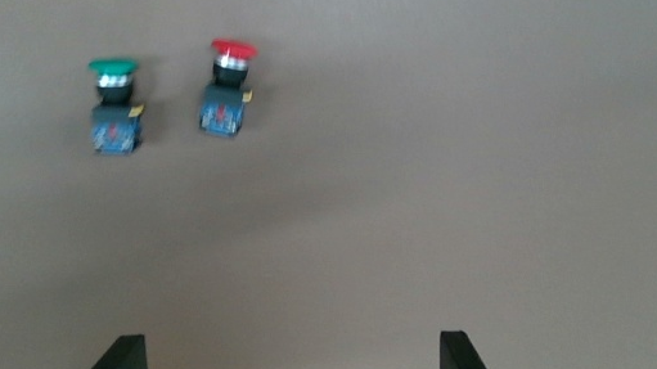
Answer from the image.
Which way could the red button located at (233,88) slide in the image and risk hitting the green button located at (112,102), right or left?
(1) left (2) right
(1) left
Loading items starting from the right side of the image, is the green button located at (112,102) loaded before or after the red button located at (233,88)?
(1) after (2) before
(1) after
